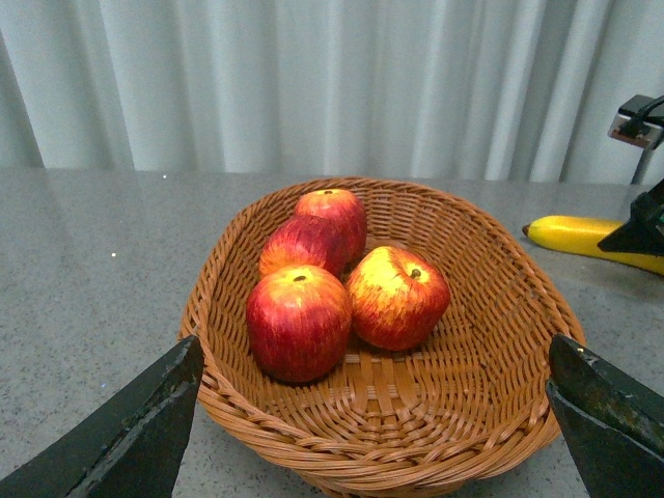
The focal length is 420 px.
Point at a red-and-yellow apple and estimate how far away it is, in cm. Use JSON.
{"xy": [298, 308], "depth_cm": 23.7}
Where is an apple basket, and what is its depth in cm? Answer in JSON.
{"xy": [439, 415], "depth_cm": 24.3}
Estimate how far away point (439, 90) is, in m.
0.59
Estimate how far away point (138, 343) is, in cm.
30.9
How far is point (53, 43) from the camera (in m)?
0.59
